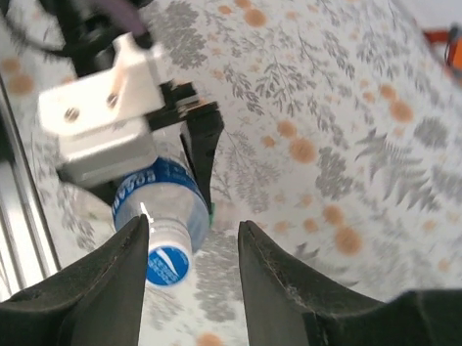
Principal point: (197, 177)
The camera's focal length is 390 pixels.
Q1. Assuming camera axes x right, y down, z forward, what's the position vector of the bottle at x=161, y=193 with respect to the gripper fingertips, in centimeters?
A1. (-2.0, -1.0, 8.5)

